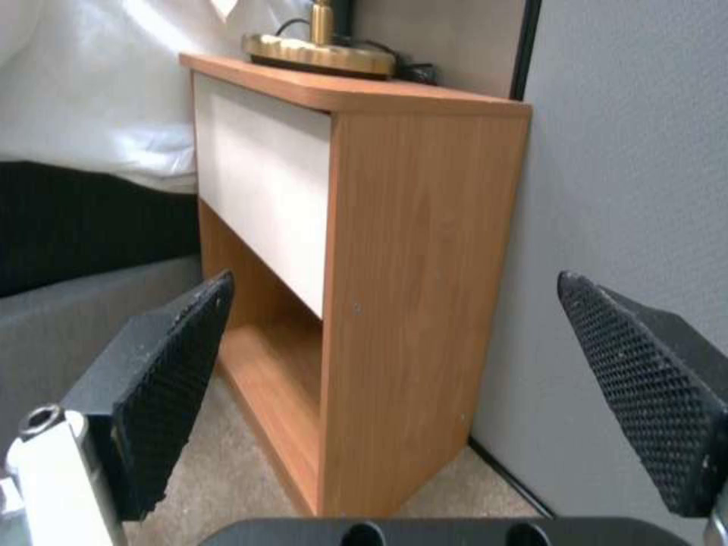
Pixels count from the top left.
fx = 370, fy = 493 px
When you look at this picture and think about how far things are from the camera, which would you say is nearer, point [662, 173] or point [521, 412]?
point [662, 173]
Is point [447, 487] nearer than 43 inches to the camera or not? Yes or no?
Yes.
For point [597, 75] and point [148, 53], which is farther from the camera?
point [148, 53]
